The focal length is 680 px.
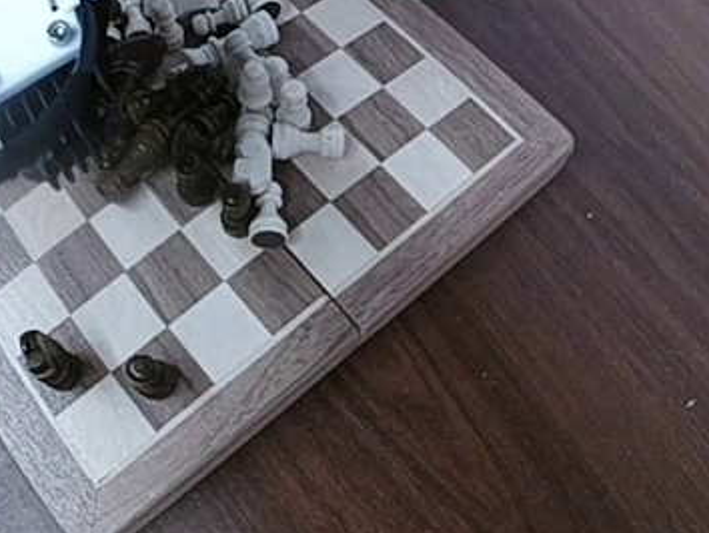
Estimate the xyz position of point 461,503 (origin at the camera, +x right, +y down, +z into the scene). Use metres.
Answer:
(0.045, 0.101, 0.274)

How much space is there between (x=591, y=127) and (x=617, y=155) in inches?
0.83

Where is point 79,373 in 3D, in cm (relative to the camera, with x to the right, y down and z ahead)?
(-11.0, 4.3, 25.5)

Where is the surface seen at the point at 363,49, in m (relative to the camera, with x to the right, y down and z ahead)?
(0.004, -0.107, 0.324)

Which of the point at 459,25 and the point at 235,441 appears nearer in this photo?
the point at 235,441

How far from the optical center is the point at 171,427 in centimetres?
25.2

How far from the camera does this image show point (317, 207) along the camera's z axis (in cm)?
29.0

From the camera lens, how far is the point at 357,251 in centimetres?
28.4

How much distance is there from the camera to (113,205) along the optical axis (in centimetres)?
28.3

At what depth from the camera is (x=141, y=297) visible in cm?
27.0

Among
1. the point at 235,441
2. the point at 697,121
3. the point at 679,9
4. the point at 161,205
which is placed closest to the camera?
the point at 235,441

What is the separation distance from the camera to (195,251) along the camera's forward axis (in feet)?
0.913

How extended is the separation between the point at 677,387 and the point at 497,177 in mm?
134

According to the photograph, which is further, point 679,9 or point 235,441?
point 679,9

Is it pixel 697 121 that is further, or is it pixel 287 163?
pixel 697 121

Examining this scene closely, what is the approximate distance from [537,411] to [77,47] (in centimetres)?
23.4

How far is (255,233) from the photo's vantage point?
0.880 feet

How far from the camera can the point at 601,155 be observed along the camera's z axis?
342 mm

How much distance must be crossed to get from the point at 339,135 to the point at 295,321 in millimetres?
83

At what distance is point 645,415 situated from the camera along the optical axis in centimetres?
29.3

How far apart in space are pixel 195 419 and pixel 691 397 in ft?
0.748

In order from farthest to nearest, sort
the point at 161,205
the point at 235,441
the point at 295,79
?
the point at 295,79
the point at 161,205
the point at 235,441

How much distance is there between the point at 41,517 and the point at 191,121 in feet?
0.602
